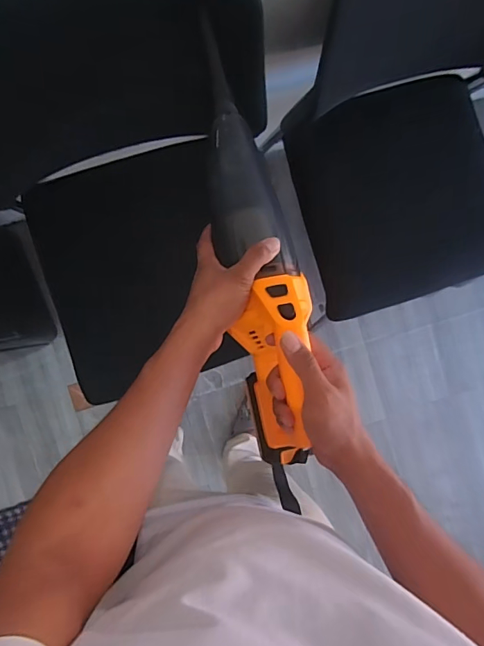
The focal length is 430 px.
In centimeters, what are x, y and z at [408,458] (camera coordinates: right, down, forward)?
(56.1, 45.6, 144.9)

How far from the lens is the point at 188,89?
0.702 meters

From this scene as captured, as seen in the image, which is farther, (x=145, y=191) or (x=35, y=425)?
(x=35, y=425)

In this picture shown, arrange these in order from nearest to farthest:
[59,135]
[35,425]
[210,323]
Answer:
[210,323] → [59,135] → [35,425]

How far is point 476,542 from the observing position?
1.435m

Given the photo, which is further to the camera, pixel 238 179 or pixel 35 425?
pixel 35 425

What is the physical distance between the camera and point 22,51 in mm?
589

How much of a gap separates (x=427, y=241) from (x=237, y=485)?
28.87 inches

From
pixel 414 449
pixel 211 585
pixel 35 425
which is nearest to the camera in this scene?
pixel 211 585

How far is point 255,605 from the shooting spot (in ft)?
0.849

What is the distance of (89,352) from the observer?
32.27 inches

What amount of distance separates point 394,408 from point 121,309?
3.359 ft

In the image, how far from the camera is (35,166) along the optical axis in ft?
2.195

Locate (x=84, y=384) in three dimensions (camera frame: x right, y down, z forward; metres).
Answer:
(-0.308, 0.121, 0.849)

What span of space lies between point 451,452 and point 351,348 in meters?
0.499

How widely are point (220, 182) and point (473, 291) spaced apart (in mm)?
1202

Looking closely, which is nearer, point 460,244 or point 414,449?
point 460,244

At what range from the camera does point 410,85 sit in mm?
937

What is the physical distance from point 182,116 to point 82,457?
0.586 meters

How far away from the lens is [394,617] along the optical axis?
24.9cm

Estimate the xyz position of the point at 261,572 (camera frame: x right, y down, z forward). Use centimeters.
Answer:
(1.3, 17.0, 29.1)

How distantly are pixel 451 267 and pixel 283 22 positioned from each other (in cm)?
66.0

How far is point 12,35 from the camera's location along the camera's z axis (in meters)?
0.571
